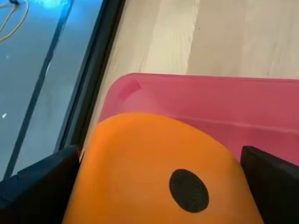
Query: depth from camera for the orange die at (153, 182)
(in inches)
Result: 3.2 in
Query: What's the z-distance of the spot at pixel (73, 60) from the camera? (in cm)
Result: 170.6 cm
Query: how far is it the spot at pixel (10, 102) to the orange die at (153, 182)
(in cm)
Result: 208.0 cm
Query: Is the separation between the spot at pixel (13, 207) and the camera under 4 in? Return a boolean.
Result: true
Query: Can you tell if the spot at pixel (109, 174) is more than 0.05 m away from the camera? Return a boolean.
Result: true
